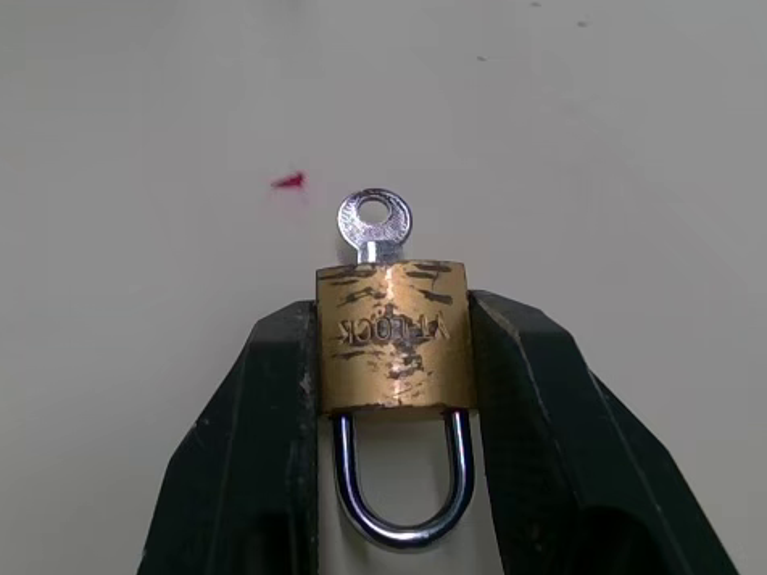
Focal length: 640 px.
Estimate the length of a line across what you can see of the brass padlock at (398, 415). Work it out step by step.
Physical span ≈ 5.9 cm
Opposite edges: (386, 191), (406, 548)
Span in the image = √((406 − 386)² + (548 − 191)²) = 358 px
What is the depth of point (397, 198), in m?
0.115
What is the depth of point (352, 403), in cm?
9.1
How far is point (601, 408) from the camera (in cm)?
6.8
